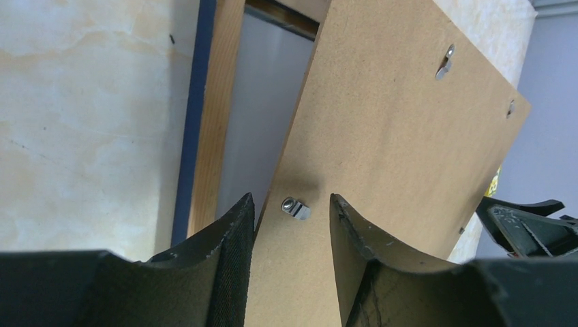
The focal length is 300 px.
Which of the surface at (22,117) and the surface at (367,163) is at the front, depth-wise? the surface at (22,117)
Measure the surface at (367,163) to the surface at (297,169), straight line. I need it in millimeters. 60 mm
What's the depth of the surface at (439,60) in this frame in millimeters? 198 mm
The surface at (275,60) and the surface at (81,22): which is further from the camera? the surface at (275,60)
What depth does the camera see the surface at (360,68) at in millimeters? 154 mm
the depth at the surface at (297,169) in millimeters? 152 mm
How far does the surface at (360,68) sit from the surface at (275,60) in millimeters? 59 mm
